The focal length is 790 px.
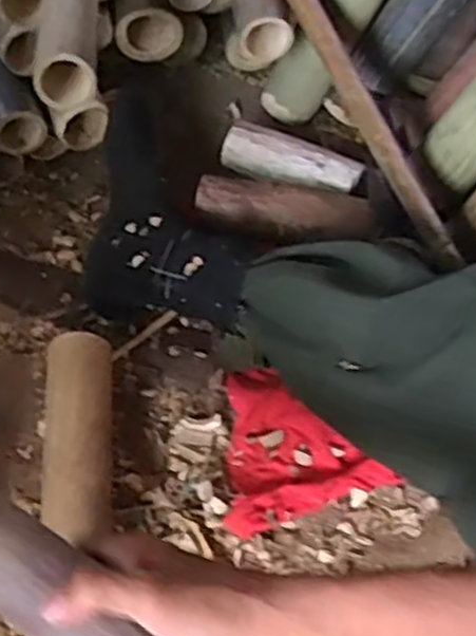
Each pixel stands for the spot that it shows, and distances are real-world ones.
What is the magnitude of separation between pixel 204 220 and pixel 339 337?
0.244 meters

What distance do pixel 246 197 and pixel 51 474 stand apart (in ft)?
1.109

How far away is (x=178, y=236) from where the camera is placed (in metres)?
0.742

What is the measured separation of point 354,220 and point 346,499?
0.277m

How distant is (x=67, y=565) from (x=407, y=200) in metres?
0.479

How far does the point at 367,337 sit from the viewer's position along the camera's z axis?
608 mm

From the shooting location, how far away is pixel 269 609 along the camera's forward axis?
1.386 ft

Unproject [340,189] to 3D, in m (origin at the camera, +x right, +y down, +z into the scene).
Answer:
(0.107, -0.136, 0.847)

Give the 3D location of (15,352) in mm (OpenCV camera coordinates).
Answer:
(-219, 33, 764)

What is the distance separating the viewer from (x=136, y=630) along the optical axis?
16.83 inches

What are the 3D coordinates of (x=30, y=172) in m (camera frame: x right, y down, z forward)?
(-0.239, -0.166, 0.894)

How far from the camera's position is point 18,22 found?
2.565 ft

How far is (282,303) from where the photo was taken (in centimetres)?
65.6

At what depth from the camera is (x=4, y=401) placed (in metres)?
0.722

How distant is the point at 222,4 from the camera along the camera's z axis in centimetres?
95.9

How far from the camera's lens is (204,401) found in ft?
2.437

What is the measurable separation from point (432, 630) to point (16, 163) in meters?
0.676
